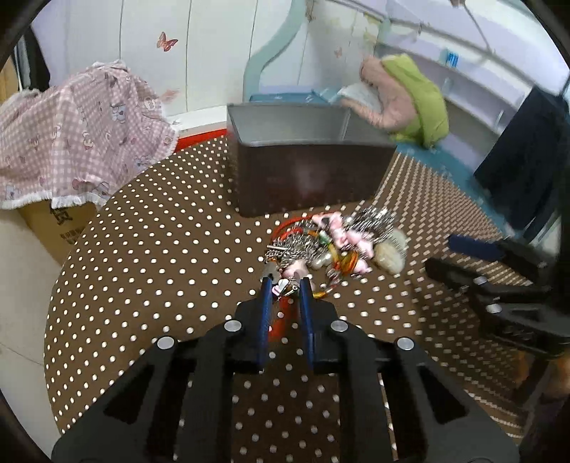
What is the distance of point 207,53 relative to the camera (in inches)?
35.80

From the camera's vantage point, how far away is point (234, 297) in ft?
0.442

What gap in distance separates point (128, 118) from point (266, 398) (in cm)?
106.0

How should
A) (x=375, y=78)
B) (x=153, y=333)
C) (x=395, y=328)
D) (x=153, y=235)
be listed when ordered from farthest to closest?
(x=375, y=78) → (x=153, y=235) → (x=395, y=328) → (x=153, y=333)

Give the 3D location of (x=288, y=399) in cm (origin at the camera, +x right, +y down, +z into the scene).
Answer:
(0.2, 9.5, 9.6)

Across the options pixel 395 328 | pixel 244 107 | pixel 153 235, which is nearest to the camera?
pixel 395 328

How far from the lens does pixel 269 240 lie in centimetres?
16.9

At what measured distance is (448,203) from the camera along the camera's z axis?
24.5 cm

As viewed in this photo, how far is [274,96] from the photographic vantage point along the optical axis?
4.217 feet

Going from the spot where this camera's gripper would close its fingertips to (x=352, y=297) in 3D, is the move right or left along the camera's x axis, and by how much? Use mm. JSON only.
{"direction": "right", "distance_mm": 48}

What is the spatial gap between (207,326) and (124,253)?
0.307ft

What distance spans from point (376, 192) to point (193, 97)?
4.358 feet

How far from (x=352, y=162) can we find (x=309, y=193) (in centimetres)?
4.5

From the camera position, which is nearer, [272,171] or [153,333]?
[153,333]

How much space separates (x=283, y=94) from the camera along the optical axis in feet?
4.374

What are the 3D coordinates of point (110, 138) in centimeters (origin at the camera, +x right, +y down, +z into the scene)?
(-64.9, -33.8, 56.9)

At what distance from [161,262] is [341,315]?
0.439 feet

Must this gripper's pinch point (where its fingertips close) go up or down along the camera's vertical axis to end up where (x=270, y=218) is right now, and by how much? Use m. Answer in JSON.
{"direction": "up", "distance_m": 0.044}

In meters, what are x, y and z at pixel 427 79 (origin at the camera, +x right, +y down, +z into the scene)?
(0.907, -0.950, 0.921)

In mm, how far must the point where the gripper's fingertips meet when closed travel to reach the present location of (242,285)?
31

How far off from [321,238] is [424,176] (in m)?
0.237

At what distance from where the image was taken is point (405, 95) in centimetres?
93.5

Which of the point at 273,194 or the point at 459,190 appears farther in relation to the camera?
the point at 459,190

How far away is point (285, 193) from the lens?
0.175 m

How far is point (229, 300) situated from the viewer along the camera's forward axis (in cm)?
13.3

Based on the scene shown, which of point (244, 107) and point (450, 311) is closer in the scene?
point (450, 311)

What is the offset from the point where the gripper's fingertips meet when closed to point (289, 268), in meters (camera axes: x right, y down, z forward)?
(0.003, -0.008, 0.015)
